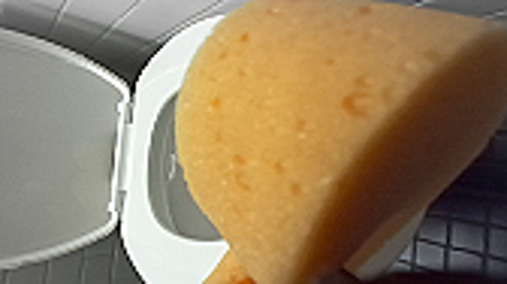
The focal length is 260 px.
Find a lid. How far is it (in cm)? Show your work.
Position in the image: (61, 95)
Edge pixels: (64, 49), (64, 249)
Span in the image = 249 - 49 = 200 px
Real span: about 35.4 cm
Distance from the camera = focal length * real span / span in the image = 260 * 35.4 / 200 = 46.0 cm
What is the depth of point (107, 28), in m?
0.544
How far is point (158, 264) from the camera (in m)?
0.396
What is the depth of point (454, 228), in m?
0.462
